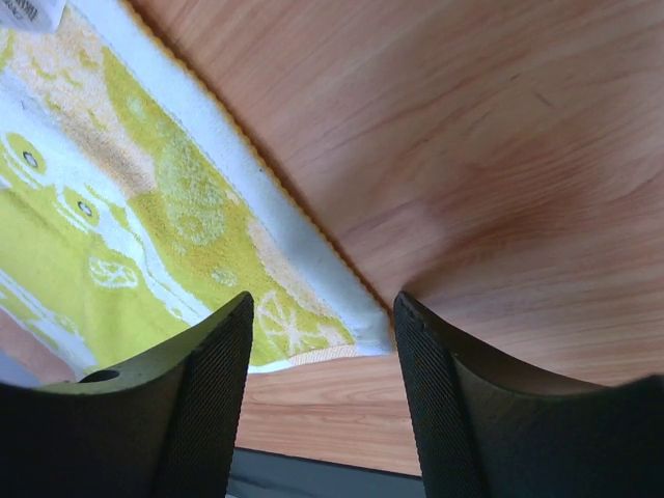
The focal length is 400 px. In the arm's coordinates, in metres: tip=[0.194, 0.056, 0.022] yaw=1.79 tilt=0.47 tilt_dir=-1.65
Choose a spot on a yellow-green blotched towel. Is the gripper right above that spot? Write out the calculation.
Yellow-green blotched towel: at (143, 212)
Spot straight below the gripper: (336, 283)
Offset right in the image ≈ -0.099 m
Offset up in the image ≈ 0.003 m
Image right, in the arm's axes = (cos(yaw), sin(yaw)) = (cos(1.79), sin(1.79)) = (-0.217, 0.976)
Image up, in the arm's axes = (-sin(yaw), cos(yaw)) = (-0.976, -0.217)
Move = offset right · image right + offset up · image up = -0.099 · (-0.217, 0.976) + 0.003 · (-0.976, -0.217) = (0.019, -0.097) m
Target = tip + move = (0.194, 0.056) + (0.019, -0.097) = (0.213, -0.041) m
Length of the move = √(0.019² + (-0.097)²) = 0.099 m
Lined up (within 0.02 m)? 0.099 ≥ 0.02, so no
